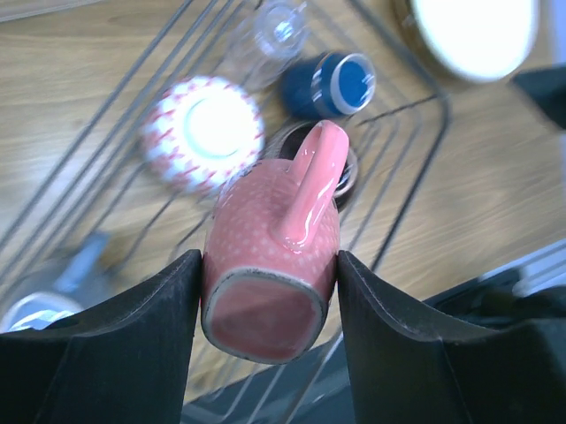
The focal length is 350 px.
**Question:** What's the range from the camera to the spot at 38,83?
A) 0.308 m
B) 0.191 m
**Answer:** A

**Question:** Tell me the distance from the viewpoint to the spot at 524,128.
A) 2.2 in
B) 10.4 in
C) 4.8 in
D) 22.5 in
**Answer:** D

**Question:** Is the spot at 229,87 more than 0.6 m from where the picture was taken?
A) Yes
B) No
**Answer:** B

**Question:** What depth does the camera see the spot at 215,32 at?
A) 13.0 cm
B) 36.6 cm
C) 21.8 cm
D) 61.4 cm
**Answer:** B

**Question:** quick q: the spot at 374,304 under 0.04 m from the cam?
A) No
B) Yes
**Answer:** A

